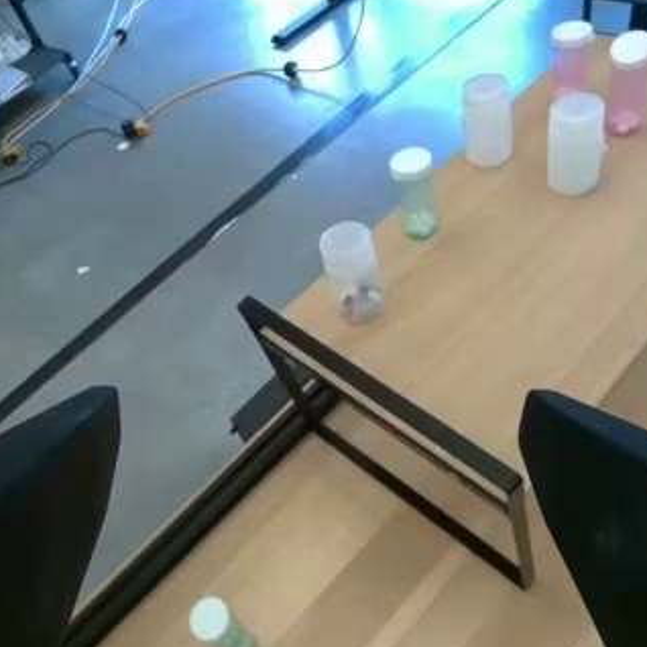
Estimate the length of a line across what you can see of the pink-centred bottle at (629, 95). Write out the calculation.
Real size ≈ 7.2 cm
Opposite edges: (627, 136), (634, 30)
Apparent size = √((634 − 627)² + (136 − 30)²) = 106 px
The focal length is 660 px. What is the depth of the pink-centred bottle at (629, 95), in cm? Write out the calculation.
Distance = focal length × real size ÷ apparent size = 660 × 7.2 ÷ 106 = 44.8 cm
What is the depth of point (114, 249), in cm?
222.5
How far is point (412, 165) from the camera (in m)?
0.42
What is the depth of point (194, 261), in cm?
205.6
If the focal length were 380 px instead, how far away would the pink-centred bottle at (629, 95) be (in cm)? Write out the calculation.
Distance = focal length × real size ÷ apparent size = 380 × 7.2 ÷ 106 = 25.8 cm
